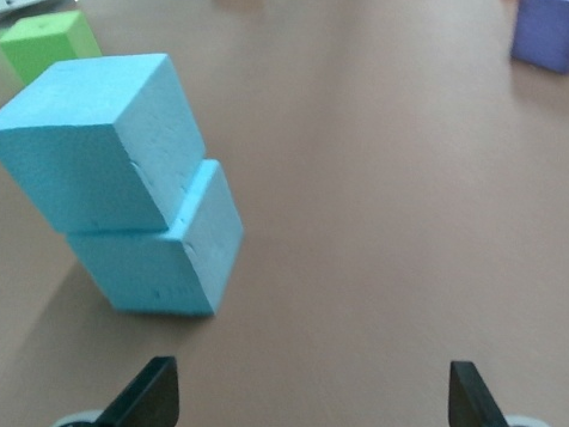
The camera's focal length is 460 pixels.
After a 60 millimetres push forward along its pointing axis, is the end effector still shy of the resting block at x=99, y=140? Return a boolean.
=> false
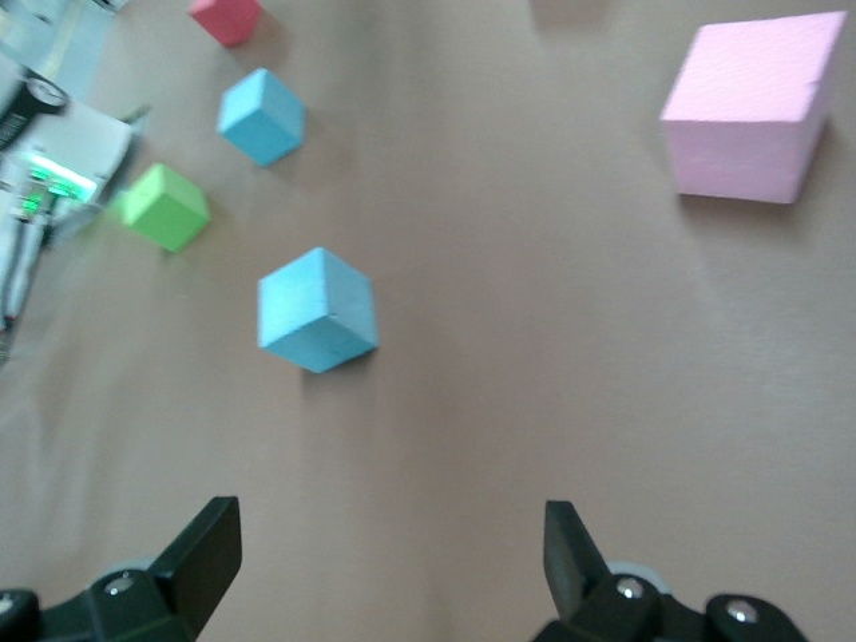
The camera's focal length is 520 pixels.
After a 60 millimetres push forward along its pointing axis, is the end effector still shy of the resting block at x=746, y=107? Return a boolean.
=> true
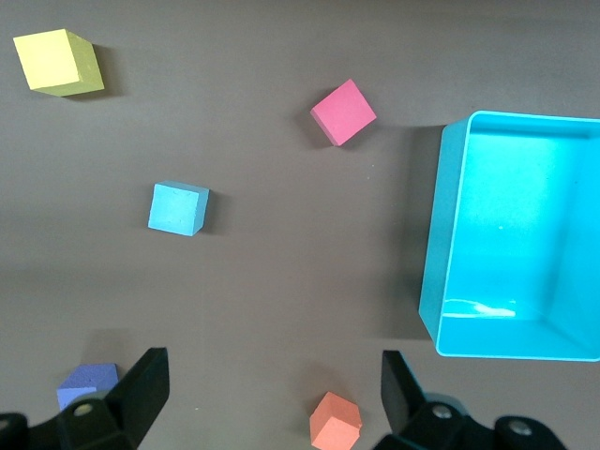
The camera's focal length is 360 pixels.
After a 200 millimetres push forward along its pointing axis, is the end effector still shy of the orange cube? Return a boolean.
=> true
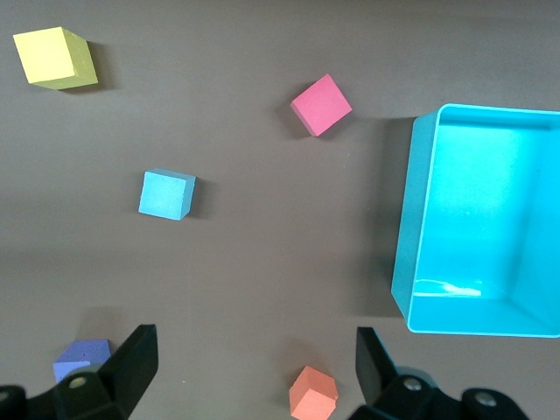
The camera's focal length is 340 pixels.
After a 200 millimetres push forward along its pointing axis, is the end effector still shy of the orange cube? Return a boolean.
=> true
